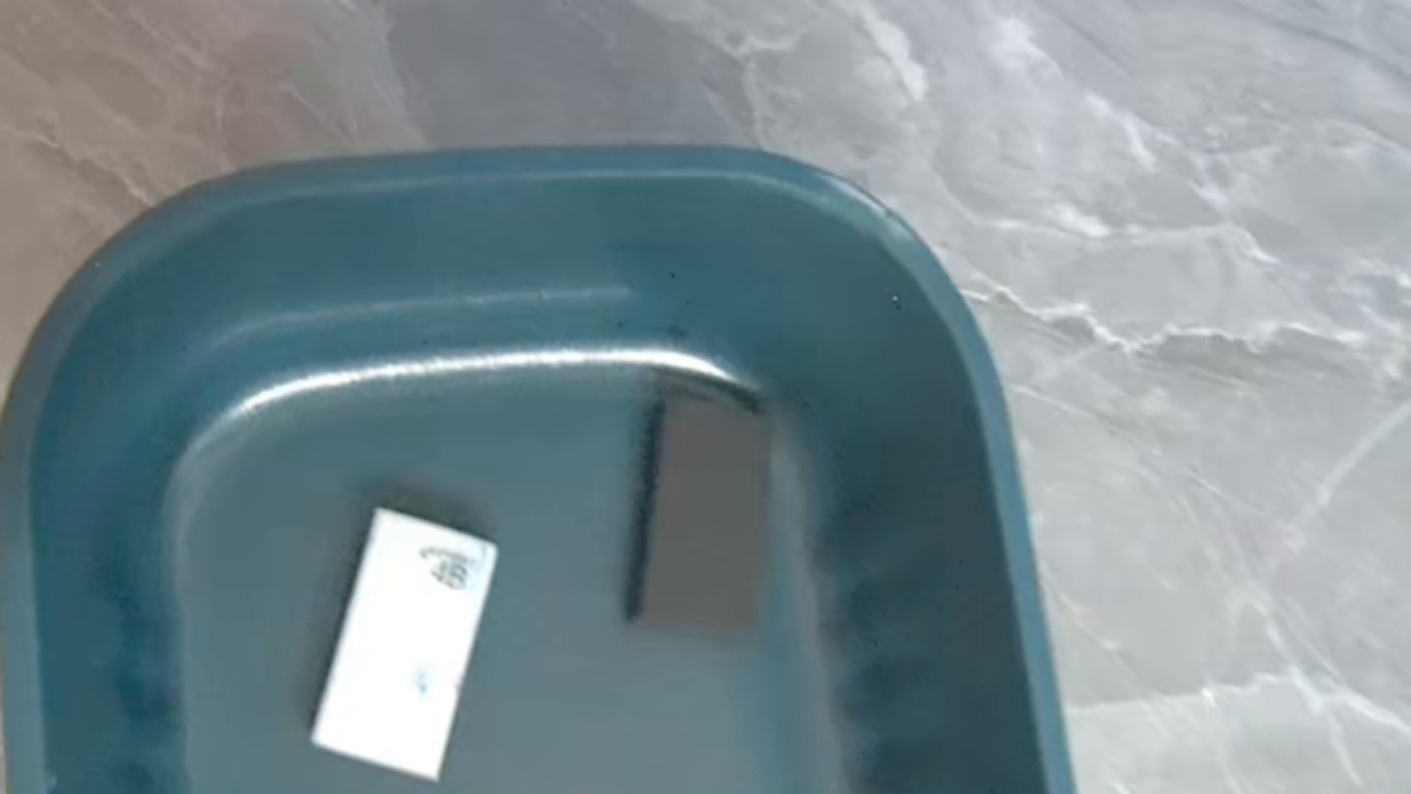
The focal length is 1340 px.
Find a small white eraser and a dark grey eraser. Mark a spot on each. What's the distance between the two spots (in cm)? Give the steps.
Small white eraser: pixel (392, 695), depth ~ 25.4 cm
Dark grey eraser: pixel (711, 437), depth ~ 27.6 cm
Gap across the image ~ 7.7 cm
Depth gap = 27.6 - 25.4 = 2.2 cm
Total distance = sqrt(gap across the image**2 + depth gap**2) = sqrt(7.7**2 + 2.2**2) = 8.0 cm
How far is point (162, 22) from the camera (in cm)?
27.7
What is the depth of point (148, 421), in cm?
24.3
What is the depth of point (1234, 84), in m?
0.334
